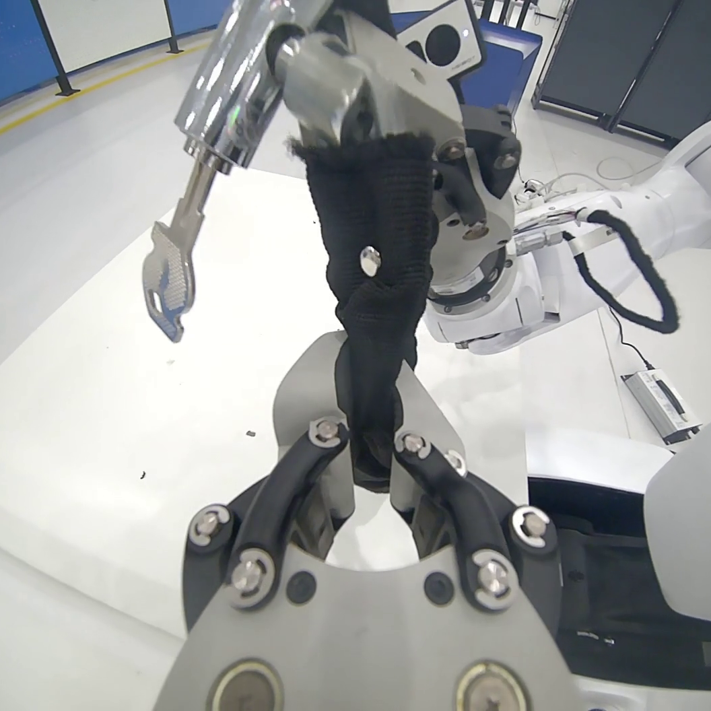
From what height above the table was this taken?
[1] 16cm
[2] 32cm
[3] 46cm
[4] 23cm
2

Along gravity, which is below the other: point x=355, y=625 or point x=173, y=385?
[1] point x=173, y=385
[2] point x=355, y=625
1

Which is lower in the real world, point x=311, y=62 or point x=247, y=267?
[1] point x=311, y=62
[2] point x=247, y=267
2

